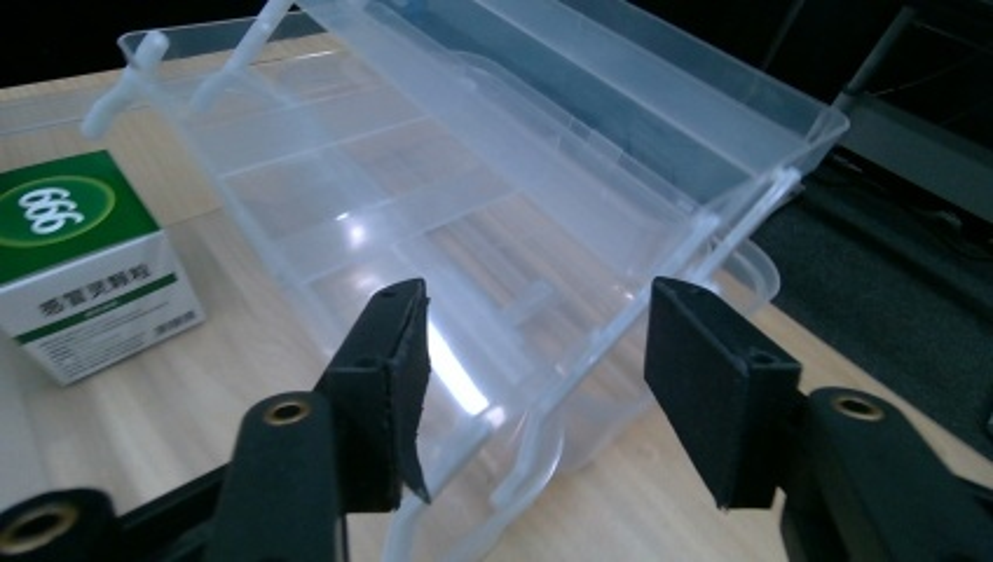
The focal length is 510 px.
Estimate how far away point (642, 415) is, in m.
0.312
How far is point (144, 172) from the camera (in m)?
0.394
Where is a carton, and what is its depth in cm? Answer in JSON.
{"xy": [80, 256], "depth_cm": 23.7}
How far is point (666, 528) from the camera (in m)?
0.271
